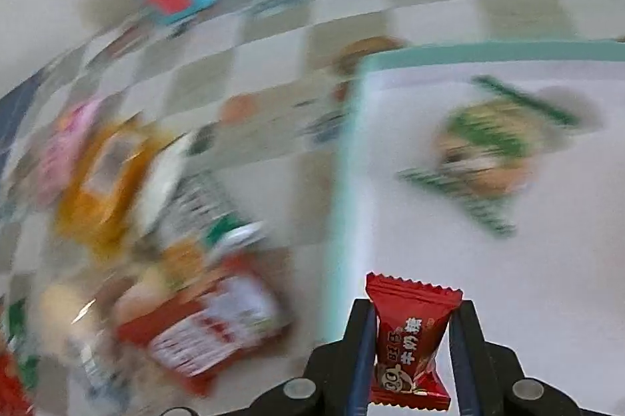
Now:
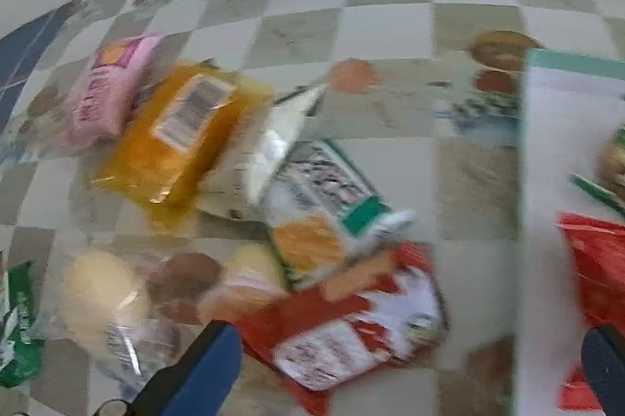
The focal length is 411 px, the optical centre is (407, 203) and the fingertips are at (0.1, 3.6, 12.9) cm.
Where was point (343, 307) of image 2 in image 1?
[190, 308]
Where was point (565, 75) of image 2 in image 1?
[408, 71]
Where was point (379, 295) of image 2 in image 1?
[213, 296]
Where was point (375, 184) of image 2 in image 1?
[240, 204]
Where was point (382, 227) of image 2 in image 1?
[228, 241]
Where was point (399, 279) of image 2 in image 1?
[229, 282]
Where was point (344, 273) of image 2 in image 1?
[201, 280]
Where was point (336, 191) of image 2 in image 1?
[202, 215]
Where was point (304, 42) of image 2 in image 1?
[206, 85]
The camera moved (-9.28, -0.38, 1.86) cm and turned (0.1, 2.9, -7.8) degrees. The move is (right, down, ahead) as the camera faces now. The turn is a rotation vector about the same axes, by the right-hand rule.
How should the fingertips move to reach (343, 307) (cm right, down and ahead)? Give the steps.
Match in image 1: (190, 308)
Lens distortion: too large to triangulate
Estimated depth ≈ 14.5 cm
Right of the camera ≈ -2.4 cm
Down from the camera ≈ 3.8 cm
Offset = (right, down, depth) - fingertips = (-2.4, 3.8, 14.5) - (0.1, 3.6, 12.9) = (-2.5, 0.2, 1.6) cm
If I closed now, would that point be between the fingertips? maybe
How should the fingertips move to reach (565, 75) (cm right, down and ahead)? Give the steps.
Match in image 1: (408, 71)
Lens distortion: too large to triangulate
Estimated depth ≈ 22.3 cm
Right of the camera ≈ 9.4 cm
Down from the camera ≈ -7.6 cm
Offset = (right, down, depth) - fingertips = (9.4, -7.6, 22.3) - (0.1, 3.6, 12.9) = (9.3, -11.2, 9.4) cm
If I closed now, would that point be between the fingertips? no
